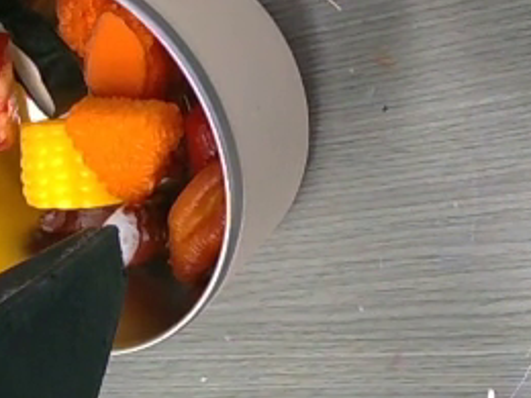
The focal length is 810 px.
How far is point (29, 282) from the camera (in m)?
0.113
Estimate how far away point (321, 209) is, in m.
0.268
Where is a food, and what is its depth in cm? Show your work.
Position in the image: (125, 137)
Edge pixels: (76, 147), (172, 153)
Size in the image = sqrt((172 - 76)^2 + (153 - 147)^2) = 96 px
Actual size: about 3.0 cm
Depth = focal length * actual size / size in the image = 810 * 3.0 / 96 = 25.3 cm
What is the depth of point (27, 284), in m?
0.112
